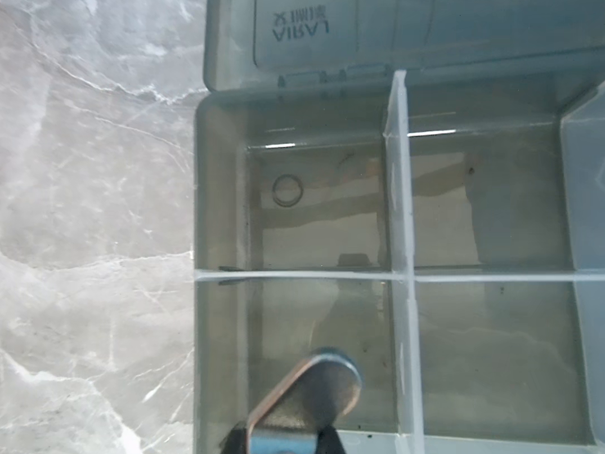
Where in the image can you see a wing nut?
(315, 388)

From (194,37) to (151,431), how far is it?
19.2 cm

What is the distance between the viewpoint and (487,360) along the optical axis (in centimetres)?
16.5

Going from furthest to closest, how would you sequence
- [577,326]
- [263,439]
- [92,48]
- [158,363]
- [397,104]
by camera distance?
[92,48], [158,363], [577,326], [397,104], [263,439]

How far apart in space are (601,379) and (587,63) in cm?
10.7

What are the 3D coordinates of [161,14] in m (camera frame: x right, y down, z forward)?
(-0.079, -0.110, 0.207)

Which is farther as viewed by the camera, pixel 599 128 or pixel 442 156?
pixel 442 156

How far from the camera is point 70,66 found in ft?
0.696

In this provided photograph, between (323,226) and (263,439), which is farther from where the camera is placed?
(323,226)

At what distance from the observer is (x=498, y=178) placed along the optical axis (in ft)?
0.562

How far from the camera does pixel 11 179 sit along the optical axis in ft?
0.688

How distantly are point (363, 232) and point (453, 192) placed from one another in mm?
43

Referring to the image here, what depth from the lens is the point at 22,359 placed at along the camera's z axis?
0.646 feet

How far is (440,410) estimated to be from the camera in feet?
0.540

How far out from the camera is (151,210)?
0.641ft

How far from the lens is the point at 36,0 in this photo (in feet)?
0.725

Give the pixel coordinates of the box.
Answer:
(222, 254)

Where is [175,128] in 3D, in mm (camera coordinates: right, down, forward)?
(-68, -49, 198)

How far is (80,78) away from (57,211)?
7.2 centimetres
